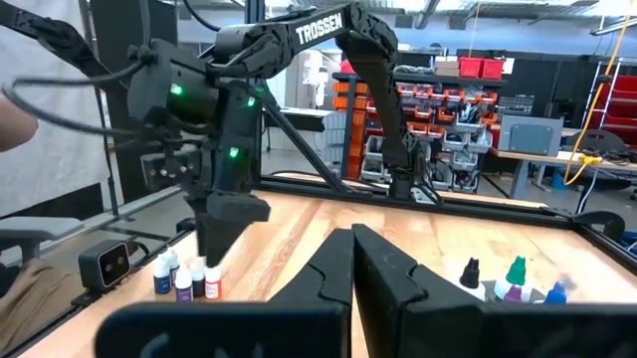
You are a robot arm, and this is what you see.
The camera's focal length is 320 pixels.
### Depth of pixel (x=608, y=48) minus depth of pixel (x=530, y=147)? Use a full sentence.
Pixel (x=608, y=48) sits deeper in the scene than pixel (x=530, y=147), by 6.9 ft.

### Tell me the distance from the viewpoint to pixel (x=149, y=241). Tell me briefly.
Pixel (x=149, y=241) lies at roughly 7.1 ft from the camera.

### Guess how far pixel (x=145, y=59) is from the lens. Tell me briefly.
The distance between the lens and pixel (x=145, y=59) is 1.0 ft.

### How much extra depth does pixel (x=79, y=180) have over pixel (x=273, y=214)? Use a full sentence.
From the camera, pixel (x=79, y=180) is more distant than pixel (x=273, y=214) by 5.3 ft.

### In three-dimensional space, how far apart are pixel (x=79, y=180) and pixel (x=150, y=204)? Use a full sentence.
The segment joining pixel (x=79, y=180) and pixel (x=150, y=204) has a length of 2.0 ft.

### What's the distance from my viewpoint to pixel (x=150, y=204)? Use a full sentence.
The distance from the camera to pixel (x=150, y=204) comes out to 9.2 ft.

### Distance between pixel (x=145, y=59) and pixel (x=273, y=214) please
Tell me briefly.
The straight-line distance between pixel (x=145, y=59) and pixel (x=273, y=214) is 1.3 ft.

